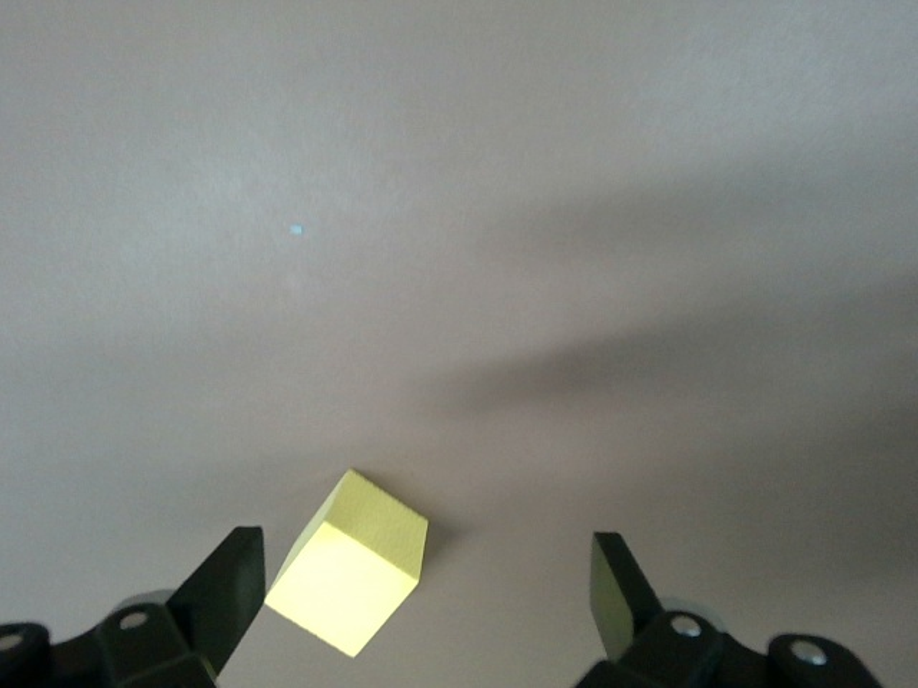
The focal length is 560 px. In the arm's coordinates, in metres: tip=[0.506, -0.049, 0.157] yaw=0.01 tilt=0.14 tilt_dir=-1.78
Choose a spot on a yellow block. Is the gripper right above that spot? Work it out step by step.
Yellow block: at (350, 564)
Spot straight below the gripper: (454, 392)
Error right in the picture ≈ -0.054 m
Error up in the picture ≈ -0.075 m
Picture right, in the arm's axes = (cos(yaw), sin(yaw)) = (cos(0.01), sin(0.01)) = (1.000, 0.010)
Picture up, in the arm's axes = (-sin(yaw), cos(yaw)) = (-0.010, 1.000)
Move = error right × picture right + error up × picture up = -0.054 × (1.000, 0.010) + (-0.075) × (-0.010, 1.000) = (-0.053, -0.076) m
New position = tip + move = (0.506, -0.049) + (-0.053, -0.076) = (0.453, -0.125) m
Length of the move = √((-0.053)² + (-0.076)²) = 0.093 m
Lined up (within 0.02 m)? 0.093 ≥ 0.02, so no
